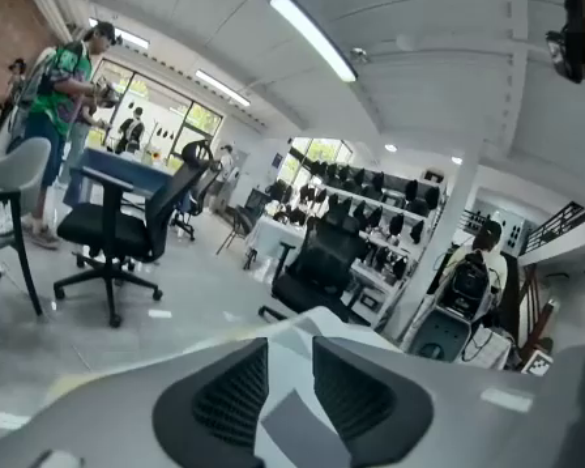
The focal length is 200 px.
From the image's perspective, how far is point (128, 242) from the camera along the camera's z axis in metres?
0.84

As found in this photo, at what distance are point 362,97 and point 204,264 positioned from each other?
10.095 feet

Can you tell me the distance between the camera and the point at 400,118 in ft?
8.59

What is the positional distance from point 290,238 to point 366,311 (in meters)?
1.31

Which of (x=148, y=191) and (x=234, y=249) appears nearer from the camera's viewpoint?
(x=148, y=191)

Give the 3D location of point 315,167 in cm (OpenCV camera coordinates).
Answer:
(37.9, -110.6, 320.0)

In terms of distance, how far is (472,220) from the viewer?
6.53 metres

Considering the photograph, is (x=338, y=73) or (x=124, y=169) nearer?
(x=124, y=169)

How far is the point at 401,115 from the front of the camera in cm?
254.7

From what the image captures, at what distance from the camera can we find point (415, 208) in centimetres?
204.8

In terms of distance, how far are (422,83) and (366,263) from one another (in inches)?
91.15

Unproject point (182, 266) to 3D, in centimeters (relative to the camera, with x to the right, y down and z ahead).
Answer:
(-108.1, 30.5, 176.5)

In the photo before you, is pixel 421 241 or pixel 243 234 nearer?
pixel 421 241

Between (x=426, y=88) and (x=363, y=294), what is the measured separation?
2.72 m

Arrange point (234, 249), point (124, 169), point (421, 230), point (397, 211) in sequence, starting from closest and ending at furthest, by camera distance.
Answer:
point (124, 169)
point (421, 230)
point (397, 211)
point (234, 249)

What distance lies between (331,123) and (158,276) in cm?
404.8

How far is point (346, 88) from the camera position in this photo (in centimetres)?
234.2

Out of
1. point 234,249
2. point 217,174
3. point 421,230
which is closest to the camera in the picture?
point 421,230

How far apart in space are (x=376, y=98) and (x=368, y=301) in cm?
288.3

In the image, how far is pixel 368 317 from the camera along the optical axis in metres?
2.14

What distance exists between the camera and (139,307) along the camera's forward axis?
3.264 feet

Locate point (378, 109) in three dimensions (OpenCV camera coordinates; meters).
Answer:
(1.328, -1.972, 2.679)

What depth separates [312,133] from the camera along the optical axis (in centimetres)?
428.9
